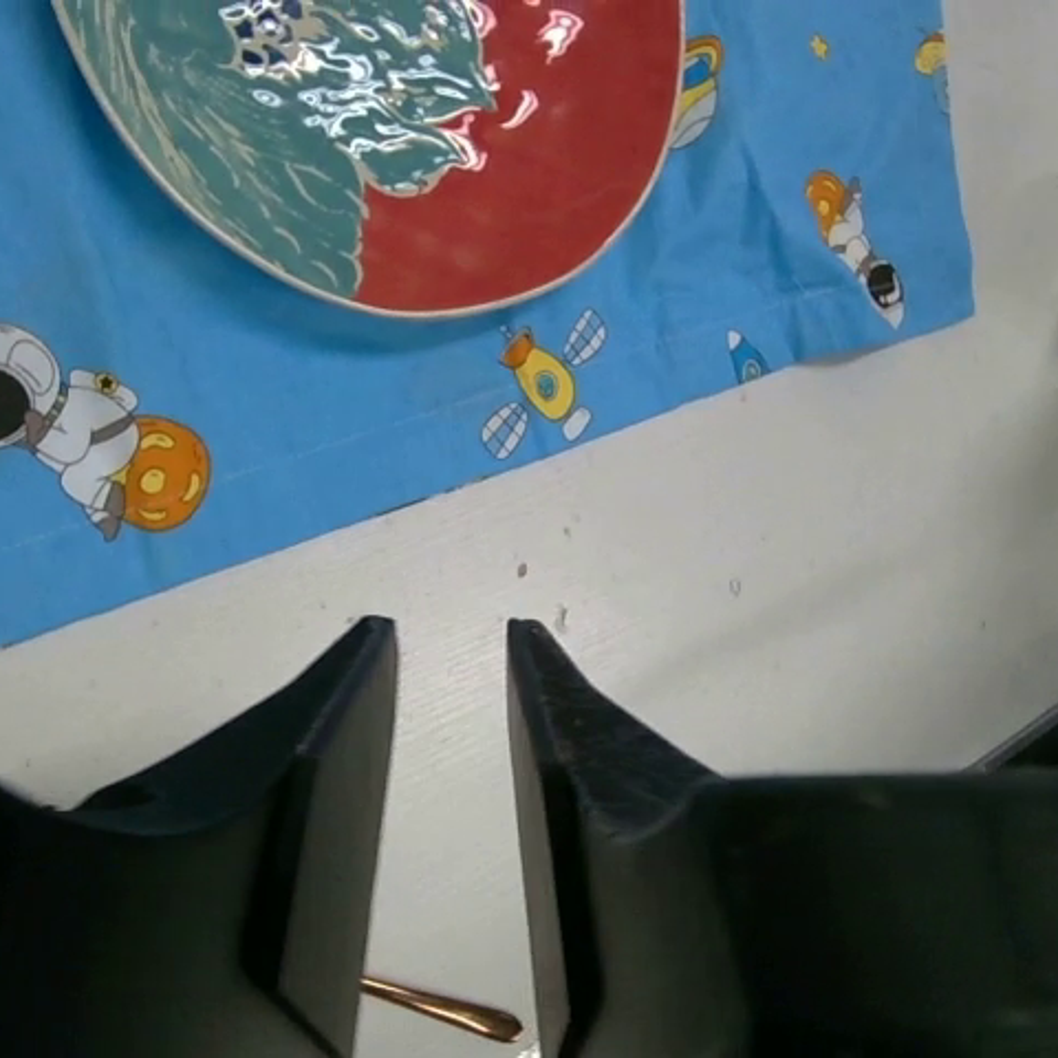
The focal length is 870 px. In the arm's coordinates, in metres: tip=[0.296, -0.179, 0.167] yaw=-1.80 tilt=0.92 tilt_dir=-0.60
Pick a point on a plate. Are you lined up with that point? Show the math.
Plate: at (408, 155)
Going straight down, the gripper lands at: (266, 567)
Error right in the picture ≈ 0.047 m
Error up in the picture ≈ 0.138 m
Picture right, in the arm's axes = (cos(yaw), sin(yaw)) = (cos(-1.80), sin(-1.80)) = (-0.227, -0.974)
Picture up, in the arm's axes = (-sin(yaw), cos(yaw)) = (0.974, -0.227)
Move = error right × picture right + error up × picture up = 0.047 × (-0.227, -0.974) + 0.138 × (0.974, -0.227) = (0.124, -0.077) m
Target = tip + move = (0.296, -0.179) + (0.124, -0.077) = (0.420, -0.256) m
Distance to move = √(0.124² + (-0.077)²) = 0.146 m
Lined up (within 0.02 m)? 0.146 ≥ 0.02, so no
